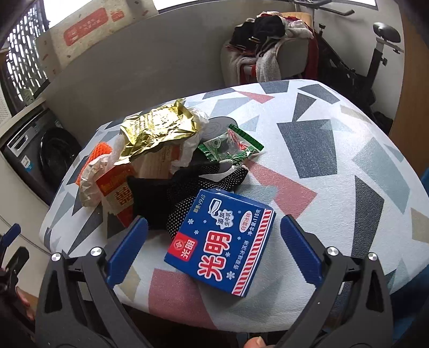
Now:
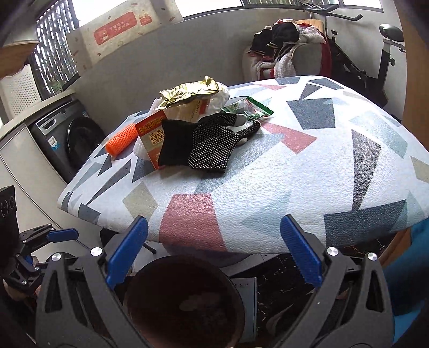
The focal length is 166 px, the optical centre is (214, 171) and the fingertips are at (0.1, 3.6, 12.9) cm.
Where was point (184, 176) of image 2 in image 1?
[163, 244]
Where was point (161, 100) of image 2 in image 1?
[124, 141]
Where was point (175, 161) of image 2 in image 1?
[150, 225]
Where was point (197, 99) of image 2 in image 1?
[166, 146]
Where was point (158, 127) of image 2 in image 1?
[124, 184]
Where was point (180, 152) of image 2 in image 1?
[154, 216]
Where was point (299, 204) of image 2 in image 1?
[290, 292]
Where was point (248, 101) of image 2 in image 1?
[232, 131]
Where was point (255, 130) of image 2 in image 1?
[242, 179]
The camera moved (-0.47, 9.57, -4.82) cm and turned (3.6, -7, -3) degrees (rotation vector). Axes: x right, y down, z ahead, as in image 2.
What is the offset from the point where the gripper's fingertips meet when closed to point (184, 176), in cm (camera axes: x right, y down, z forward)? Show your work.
Same point in image 1: (163, 244)
Lens distortion: too large to triangulate
Depth ≈ 24.1 cm
Right of the camera = (x − centre x) × depth ÷ focal length = (184 − 214) × 24.1 ÷ 166 = -4.4 cm
Down from the camera = (y − centre y) × depth ÷ focal length = (176 − 171) × 24.1 ÷ 166 = 0.7 cm
Offset = (right, down, depth) − fingertips = (-4.4, 0.7, 24.1) − (0.1, 3.6, 12.9) = (-4.5, -2.9, 11.2) cm
Is that point where the fingertips would close? no
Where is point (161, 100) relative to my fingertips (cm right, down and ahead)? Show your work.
Same point in image 1: (124, 141)
Lens distortion: too large to triangulate
Depth ≈ 27.9 cm
Right of the camera ≈ -9.9 cm
Down from the camera ≈ -13.3 cm
Offset = (right, down, depth) − fingertips = (-9.9, -13.3, 27.9) − (0.1, 3.6, 12.9) = (-10.0, -16.9, 15.0) cm
Is that point where the fingertips would close? no
